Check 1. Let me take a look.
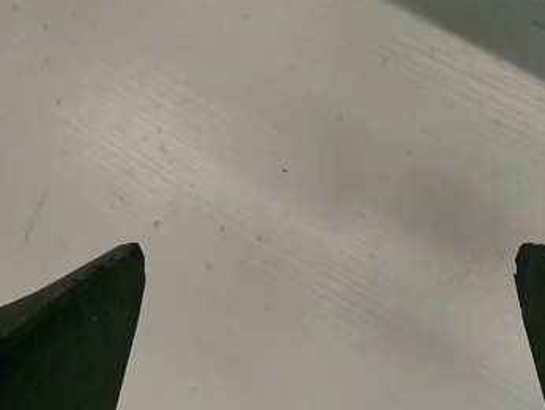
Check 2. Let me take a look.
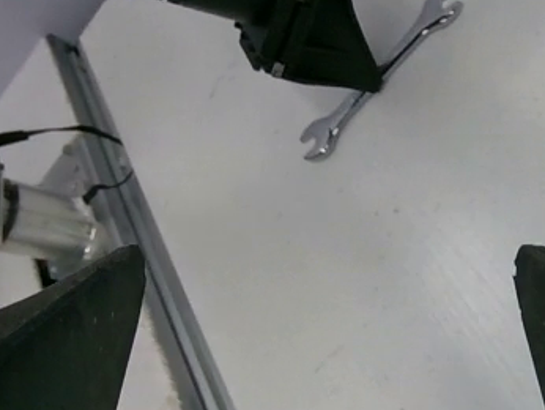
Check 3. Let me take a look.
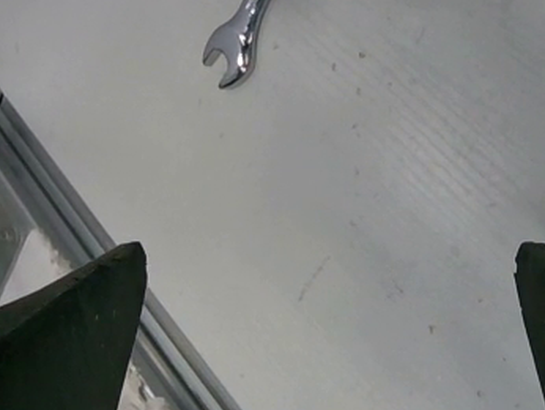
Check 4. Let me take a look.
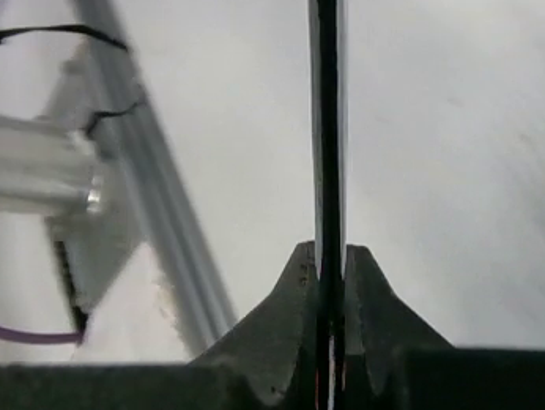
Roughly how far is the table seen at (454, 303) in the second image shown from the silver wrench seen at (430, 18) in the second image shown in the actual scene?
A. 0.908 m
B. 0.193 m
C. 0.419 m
B
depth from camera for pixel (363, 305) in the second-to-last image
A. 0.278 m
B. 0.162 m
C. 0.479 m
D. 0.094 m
A
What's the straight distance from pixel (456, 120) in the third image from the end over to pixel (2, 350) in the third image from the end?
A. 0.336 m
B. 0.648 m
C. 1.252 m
A
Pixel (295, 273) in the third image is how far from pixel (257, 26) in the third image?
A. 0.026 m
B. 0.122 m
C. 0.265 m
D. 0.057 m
B
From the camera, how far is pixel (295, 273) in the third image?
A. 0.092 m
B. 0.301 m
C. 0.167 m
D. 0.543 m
B
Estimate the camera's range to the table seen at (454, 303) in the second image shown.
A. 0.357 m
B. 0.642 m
A
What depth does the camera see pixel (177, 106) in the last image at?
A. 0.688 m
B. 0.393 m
B
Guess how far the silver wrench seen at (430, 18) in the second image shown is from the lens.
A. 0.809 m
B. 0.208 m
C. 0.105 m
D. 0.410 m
D
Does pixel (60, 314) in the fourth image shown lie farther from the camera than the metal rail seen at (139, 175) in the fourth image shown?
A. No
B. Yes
B
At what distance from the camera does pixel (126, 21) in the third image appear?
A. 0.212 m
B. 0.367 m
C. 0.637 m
B
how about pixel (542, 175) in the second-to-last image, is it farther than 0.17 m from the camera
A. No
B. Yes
B
